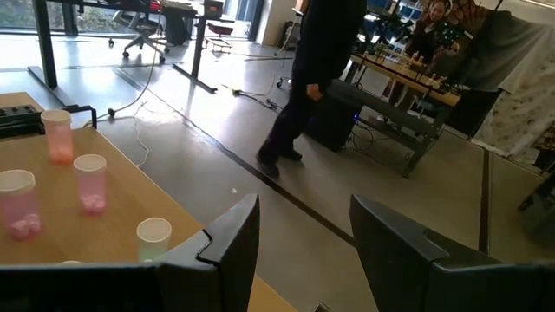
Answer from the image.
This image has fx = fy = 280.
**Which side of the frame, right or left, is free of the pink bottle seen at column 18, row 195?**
right

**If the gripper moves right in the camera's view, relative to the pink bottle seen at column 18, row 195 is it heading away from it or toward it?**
away from it

